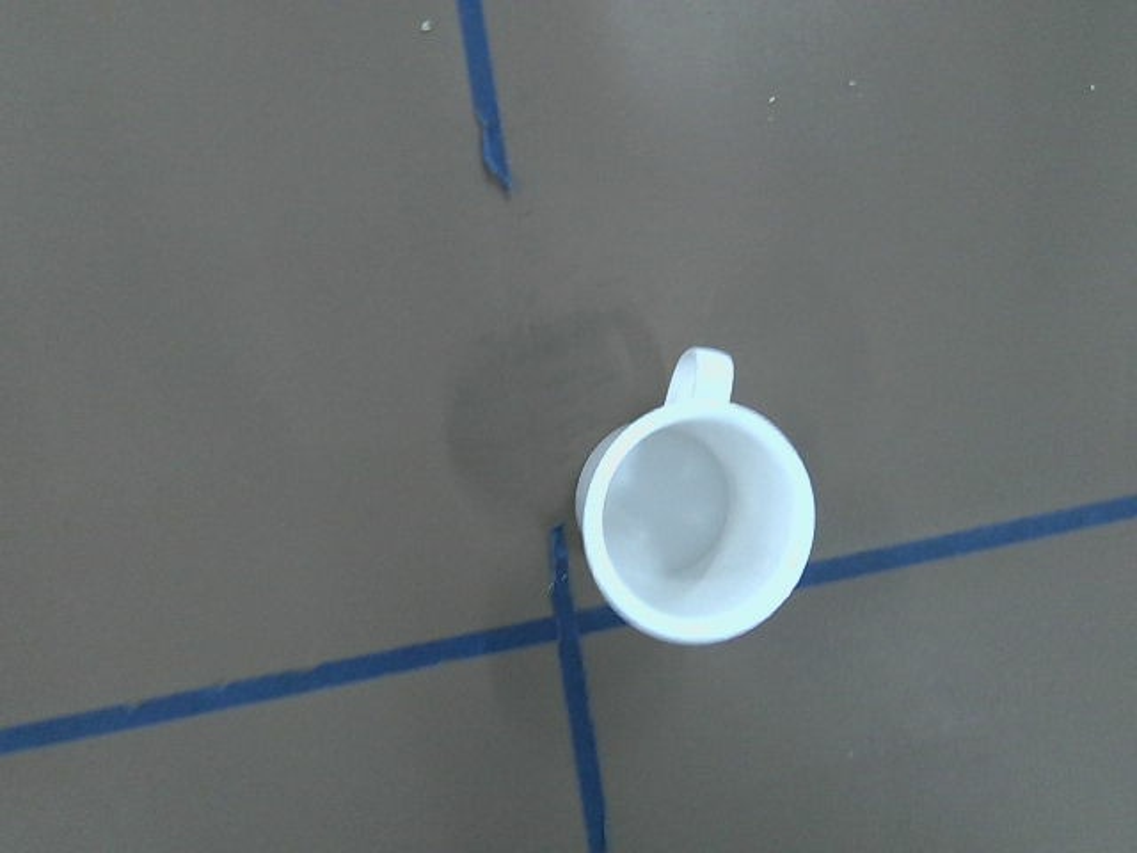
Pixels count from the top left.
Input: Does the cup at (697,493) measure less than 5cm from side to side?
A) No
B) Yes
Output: A
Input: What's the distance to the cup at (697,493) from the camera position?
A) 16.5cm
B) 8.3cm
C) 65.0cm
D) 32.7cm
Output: D
